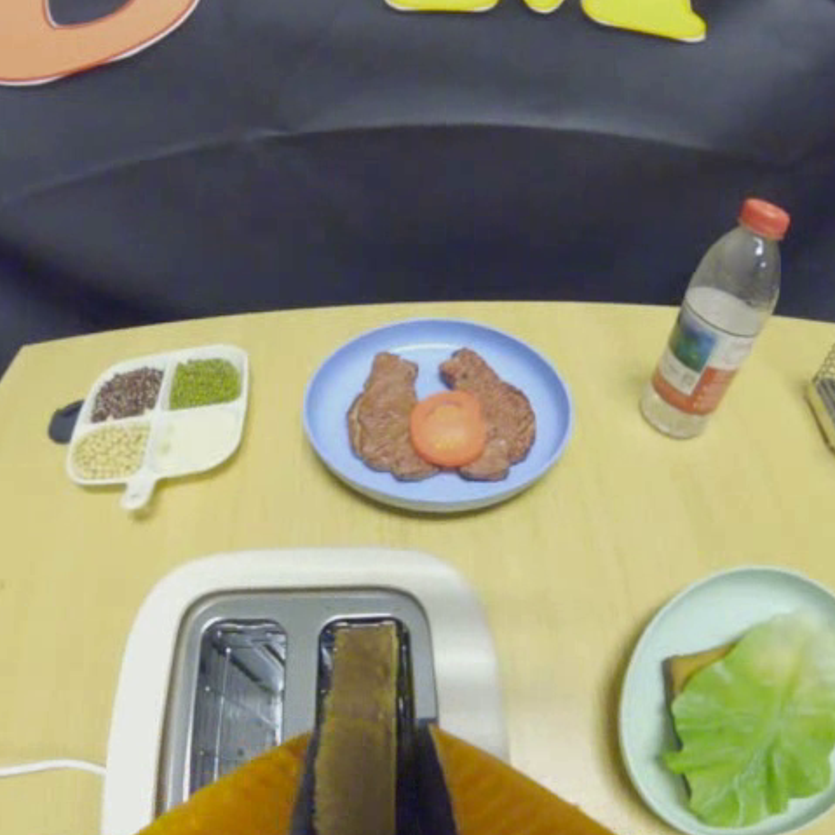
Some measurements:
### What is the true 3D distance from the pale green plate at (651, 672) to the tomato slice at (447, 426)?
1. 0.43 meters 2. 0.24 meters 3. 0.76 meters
2.

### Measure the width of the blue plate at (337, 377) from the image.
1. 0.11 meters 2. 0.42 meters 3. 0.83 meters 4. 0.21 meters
4.

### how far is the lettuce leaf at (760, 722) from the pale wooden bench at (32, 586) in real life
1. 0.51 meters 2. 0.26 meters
1.

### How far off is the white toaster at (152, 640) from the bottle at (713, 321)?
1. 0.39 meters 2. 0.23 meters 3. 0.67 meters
1.

